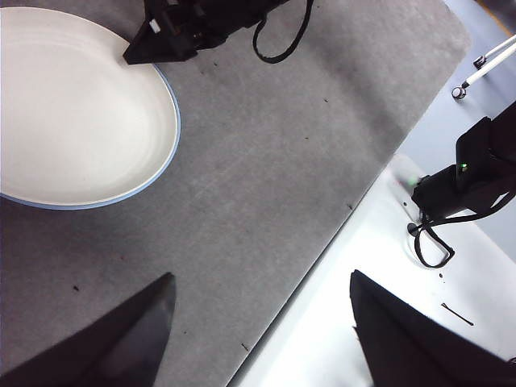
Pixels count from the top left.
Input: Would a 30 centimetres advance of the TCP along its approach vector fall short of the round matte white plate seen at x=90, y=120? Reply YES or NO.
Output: NO.
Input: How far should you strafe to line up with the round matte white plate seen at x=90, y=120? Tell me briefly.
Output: 16.1 centimetres left or so.
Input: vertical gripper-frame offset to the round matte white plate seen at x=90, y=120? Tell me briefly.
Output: You need 1.5 centimetres up.
